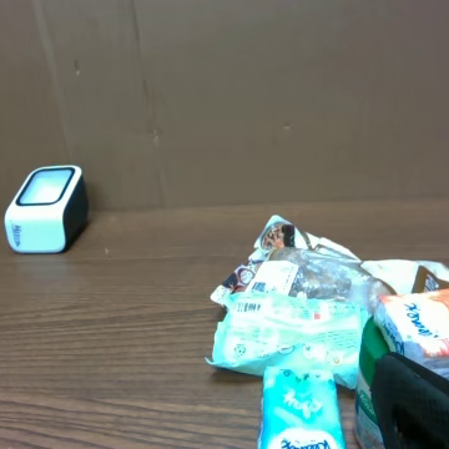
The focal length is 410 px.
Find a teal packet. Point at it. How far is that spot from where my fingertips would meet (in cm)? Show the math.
Where the fingertips would meet: at (178, 371), depth ≈ 9.5 cm
Teal packet: at (301, 415), depth ≈ 25.5 cm
Forward = object depth − fingertip depth = 25.5 − 9.5 = 16.0 cm
Right of the fingertips ≈ 7.7 cm
Down from the fingertips ≈ 8.8 cm
Total distance = √(forward² + right² + down²) = √(16.0² + 7.7² + 8.8²) = 19.8 cm
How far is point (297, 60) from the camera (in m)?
0.53
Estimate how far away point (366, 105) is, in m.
0.54
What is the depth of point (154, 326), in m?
0.40
